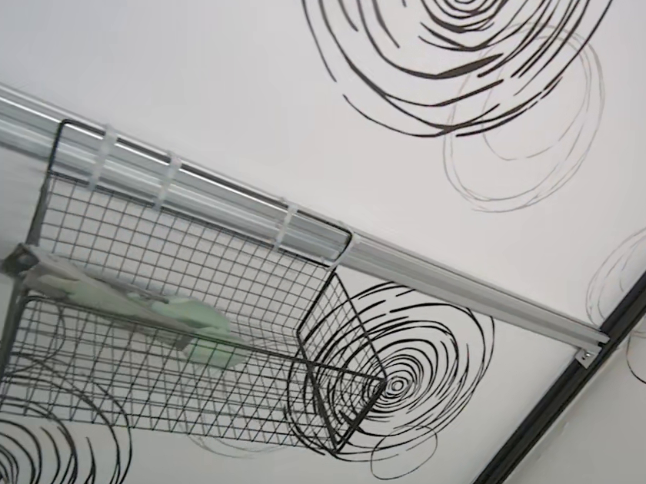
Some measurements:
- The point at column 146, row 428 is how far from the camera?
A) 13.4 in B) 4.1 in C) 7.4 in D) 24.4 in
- D) 24.4 in
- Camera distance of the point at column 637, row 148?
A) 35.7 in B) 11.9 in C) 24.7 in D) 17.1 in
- C) 24.7 in
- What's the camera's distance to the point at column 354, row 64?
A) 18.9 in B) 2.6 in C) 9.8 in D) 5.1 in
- A) 18.9 in
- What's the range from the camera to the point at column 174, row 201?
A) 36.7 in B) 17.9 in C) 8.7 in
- B) 17.9 in
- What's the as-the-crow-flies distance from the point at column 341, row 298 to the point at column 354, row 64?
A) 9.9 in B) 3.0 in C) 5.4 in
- A) 9.9 in
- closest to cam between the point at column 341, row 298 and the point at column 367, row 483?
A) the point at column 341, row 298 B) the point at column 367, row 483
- A) the point at column 341, row 298
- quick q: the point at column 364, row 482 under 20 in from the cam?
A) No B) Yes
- A) No
